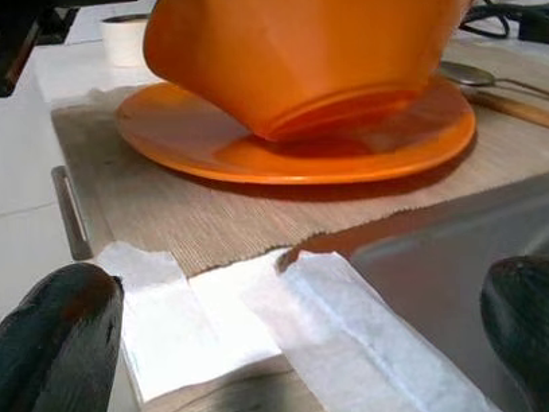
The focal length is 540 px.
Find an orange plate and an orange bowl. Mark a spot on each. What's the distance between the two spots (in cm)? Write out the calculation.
Orange plate: at (437, 125), depth ~ 31.6 cm
Orange bowl: at (310, 26), depth ~ 23.0 cm
Difference across the image ~ 8.6 cm
Depth difference = 31.6 - 23.0 = 8.6 cm
Total distance = sqrt(difference across the image**2 + depth difference**2) = sqrt(8.6**2 + 8.6**2) = 12.2 cm
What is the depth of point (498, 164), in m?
0.29
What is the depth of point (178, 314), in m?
0.18
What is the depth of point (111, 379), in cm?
9.1
